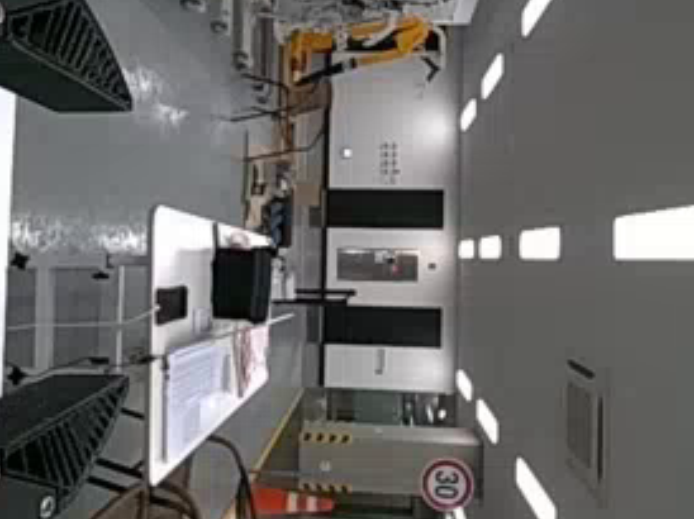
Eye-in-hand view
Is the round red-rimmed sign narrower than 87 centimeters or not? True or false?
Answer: true
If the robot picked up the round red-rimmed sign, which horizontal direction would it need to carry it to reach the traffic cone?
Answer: left
